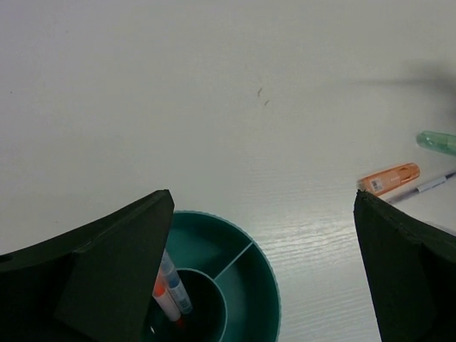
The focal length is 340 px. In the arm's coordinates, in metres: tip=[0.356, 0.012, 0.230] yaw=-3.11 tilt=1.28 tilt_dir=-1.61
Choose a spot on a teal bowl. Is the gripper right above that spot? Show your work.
Teal bowl: pixel (234, 332)
Going straight down, the gripper lands at: (228, 247)
Offset right in the image ≈ 0.011 m
Offset up in the image ≈ -0.066 m
Image right, in the arm's axes = (cos(yaw), sin(yaw)) = (cos(-3.11), sin(-3.11)) = (-1.000, -0.032)
Image up, in the arm's axes = (-sin(yaw), cos(yaw)) = (0.032, -1.000)
Move = offset right × image right + offset up × image up = 0.011 × (-1.000, -0.032) + (-0.066) × (0.032, -1.000) = (-0.013, 0.066) m
New position = tip + move = (0.356, 0.012) + (-0.013, 0.066) = (0.343, 0.078) m
Length of the move = √((-0.013)² + 0.066²) = 0.067 m
Lined up (within 0.02 m)? 0.067 ≥ 0.02, so no
